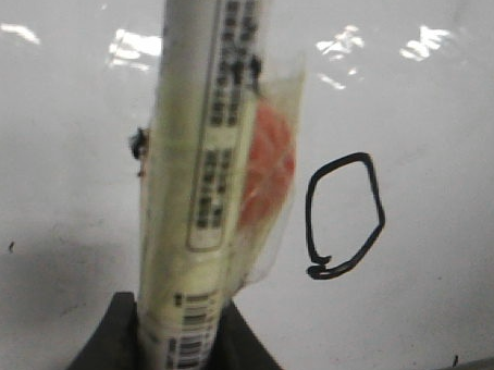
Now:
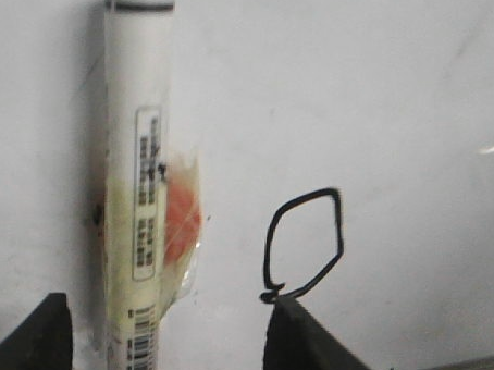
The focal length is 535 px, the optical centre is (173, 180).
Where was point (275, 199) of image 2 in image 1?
[311, 165]
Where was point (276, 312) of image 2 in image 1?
on the gripper
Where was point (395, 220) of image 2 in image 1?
[431, 185]
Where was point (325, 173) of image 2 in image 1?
[356, 136]
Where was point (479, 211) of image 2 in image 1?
out of view
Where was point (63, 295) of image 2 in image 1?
on the gripper
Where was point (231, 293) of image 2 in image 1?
[278, 268]
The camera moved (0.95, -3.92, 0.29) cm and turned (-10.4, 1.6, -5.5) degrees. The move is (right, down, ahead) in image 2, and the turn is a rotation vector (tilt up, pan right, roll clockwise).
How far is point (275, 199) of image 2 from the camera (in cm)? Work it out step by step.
In image 1: (311, 165)
Lens distortion: small
With the camera's turn undone = (311, 165) rotated by (10.4, -1.6, 5.5) degrees = (303, 80)
Parallax in y = 80 - 199 = -119 px
Pixels from centre = 80 - 180 = -100 px
Depth = (focal length × move down - pixels from centre × move ahead) / parallax = (535 × (-3.92) - (-100) × 0.29) / (-119) = (-2097.2 - (-29)) / (-119) = -2068.2 / (-119) = 17.4 cm
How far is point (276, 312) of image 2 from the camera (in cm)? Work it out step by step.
In image 1: it moves with the camera, so can't triangulate
Depth ≈ 10.7 cm
